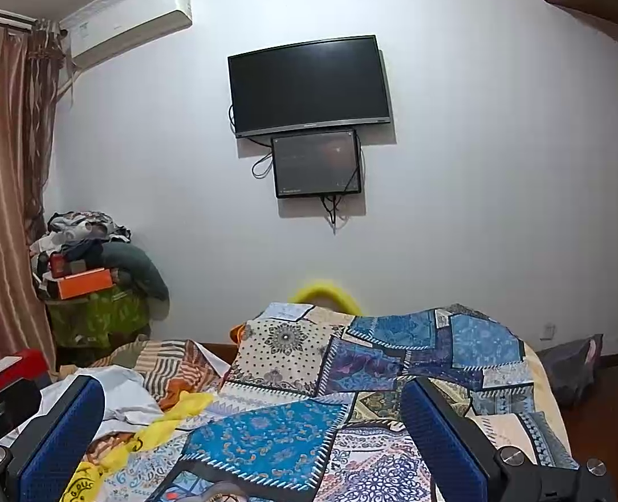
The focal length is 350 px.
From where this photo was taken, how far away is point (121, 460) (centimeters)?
57.4 centimeters.

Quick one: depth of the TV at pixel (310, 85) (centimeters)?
152.8 centimeters.

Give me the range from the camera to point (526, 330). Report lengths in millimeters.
1584 millimeters.

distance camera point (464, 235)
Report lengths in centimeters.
157.7 centimeters.

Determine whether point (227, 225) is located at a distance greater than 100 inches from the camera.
No.

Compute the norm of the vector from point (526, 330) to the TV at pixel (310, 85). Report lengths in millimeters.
1629 millimeters.

